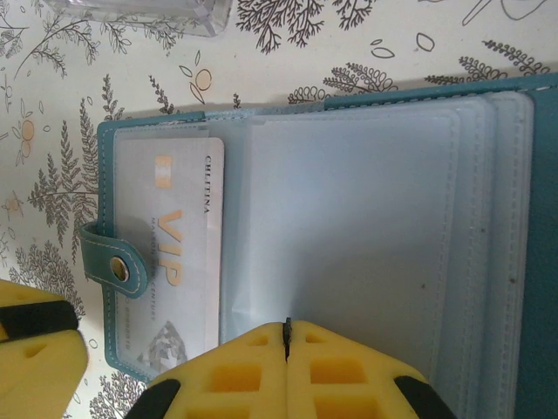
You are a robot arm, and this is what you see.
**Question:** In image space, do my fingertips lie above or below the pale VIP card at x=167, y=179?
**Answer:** Below

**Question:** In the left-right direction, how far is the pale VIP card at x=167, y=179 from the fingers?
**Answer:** Left: 40 millimetres

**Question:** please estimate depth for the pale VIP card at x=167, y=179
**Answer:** 117 millimetres

